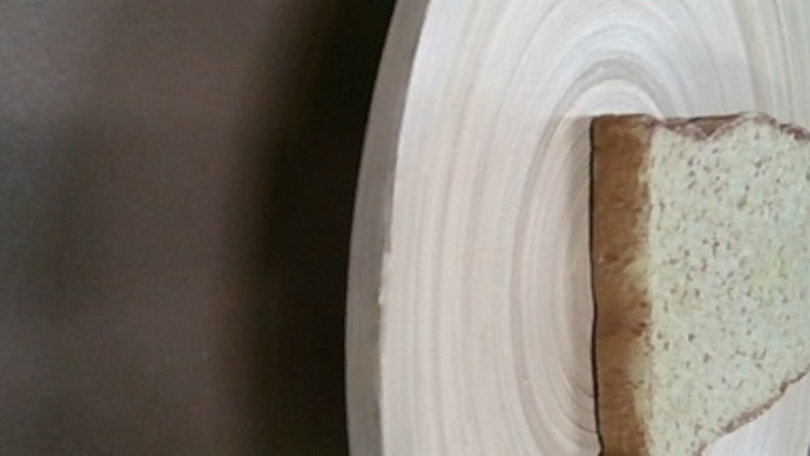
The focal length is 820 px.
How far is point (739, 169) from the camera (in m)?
0.28
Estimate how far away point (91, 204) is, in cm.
13.7
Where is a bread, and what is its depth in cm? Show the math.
Pixel: (712, 206)
Opposite edges: (713, 118), (713, 442)
Apparent size = 442 − 118 = 324 px
Actual size ≈ 11.0 cm
Distance = focal length × actual size / apparent size = 820 × 11.0 / 324 = 27.8 cm
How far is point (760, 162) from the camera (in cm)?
29.1
